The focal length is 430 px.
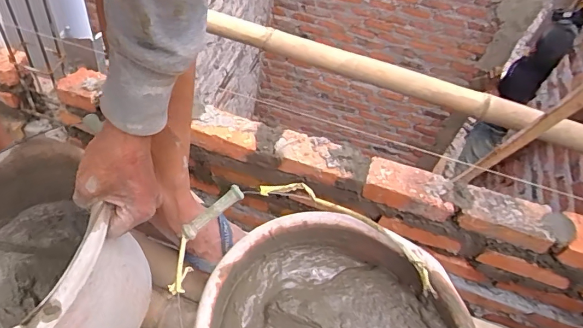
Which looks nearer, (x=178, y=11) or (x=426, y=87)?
(x=178, y=11)

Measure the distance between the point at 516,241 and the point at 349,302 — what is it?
1.545 ft

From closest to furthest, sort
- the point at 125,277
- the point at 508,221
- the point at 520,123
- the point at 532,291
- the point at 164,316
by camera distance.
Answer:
the point at 125,277, the point at 164,316, the point at 508,221, the point at 532,291, the point at 520,123

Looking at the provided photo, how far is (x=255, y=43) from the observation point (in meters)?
1.262

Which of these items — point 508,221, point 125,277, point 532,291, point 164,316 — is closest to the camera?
point 125,277

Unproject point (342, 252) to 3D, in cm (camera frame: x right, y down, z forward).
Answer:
(5.6, 10.4, 52.1)

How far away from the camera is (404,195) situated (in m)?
0.820

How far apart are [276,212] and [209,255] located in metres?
0.341

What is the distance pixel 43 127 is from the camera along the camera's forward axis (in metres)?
1.000

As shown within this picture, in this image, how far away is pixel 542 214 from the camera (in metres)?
0.820

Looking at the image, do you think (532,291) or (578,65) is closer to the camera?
(532,291)

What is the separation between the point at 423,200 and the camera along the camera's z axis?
818mm

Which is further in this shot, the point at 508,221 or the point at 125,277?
the point at 508,221

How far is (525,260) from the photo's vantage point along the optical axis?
2.801 ft

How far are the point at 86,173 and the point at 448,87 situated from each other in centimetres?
97.4

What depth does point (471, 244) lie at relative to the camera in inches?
33.77

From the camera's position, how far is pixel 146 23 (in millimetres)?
331

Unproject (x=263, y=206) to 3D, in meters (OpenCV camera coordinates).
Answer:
(-0.067, 0.094, 0.956)

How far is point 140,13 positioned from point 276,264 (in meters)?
0.310

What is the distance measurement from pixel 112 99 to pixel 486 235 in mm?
698

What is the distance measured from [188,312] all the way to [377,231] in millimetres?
325

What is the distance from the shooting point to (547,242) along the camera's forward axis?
32.17 inches

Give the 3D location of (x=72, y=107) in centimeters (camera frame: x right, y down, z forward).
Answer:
(-48.9, -12.6, 90.5)
